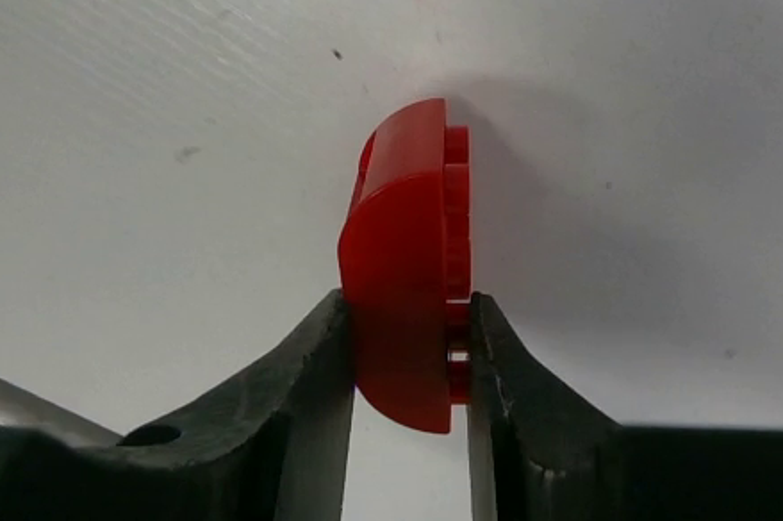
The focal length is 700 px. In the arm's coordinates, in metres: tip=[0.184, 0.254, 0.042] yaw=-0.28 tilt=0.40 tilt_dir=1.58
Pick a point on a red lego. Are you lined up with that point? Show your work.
Red lego: pixel (402, 264)
Spot straight below the gripper: (411, 308)
Error right in the picture ~ 0.001 m
Error up in the picture ~ 0.018 m
Picture right, in the arm's axes = (cos(yaw), sin(yaw)) = (cos(-0.28), sin(-0.28)) = (0.961, -0.276)
Picture up, in the arm's axes = (-sin(yaw), cos(yaw)) = (0.276, 0.961)
Move = error right * picture right + error up * picture up = 0.001 * (0.961, -0.276) + 0.018 * (0.276, 0.961) = (0.006, 0.017) m
Goal = tip + move = (0.184, 0.254) + (0.006, 0.017) = (0.190, 0.271) m
Length of the move = sqrt(0.006**2 + 0.017**2) = 0.018 m
Lined up (within 0.02 m)? 0.018 < 0.02, so yes
